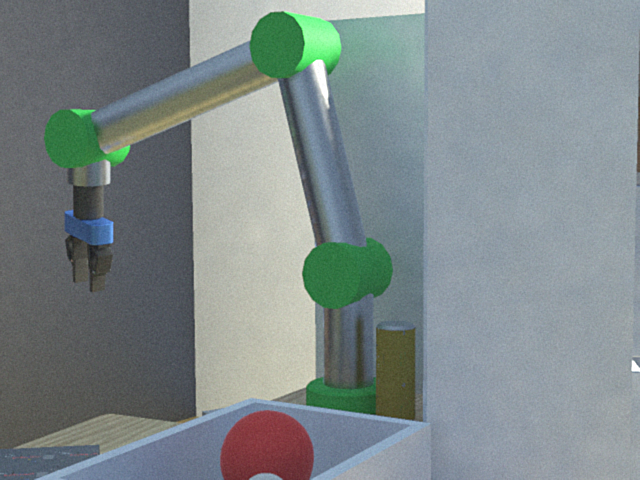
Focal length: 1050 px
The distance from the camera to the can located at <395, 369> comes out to 1.40 meters.
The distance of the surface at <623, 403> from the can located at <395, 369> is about 0.48 meters.
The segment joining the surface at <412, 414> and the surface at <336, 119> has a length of 0.42 meters.
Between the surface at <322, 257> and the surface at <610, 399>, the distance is 0.57 meters.
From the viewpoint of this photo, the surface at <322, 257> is 1.45 meters away.
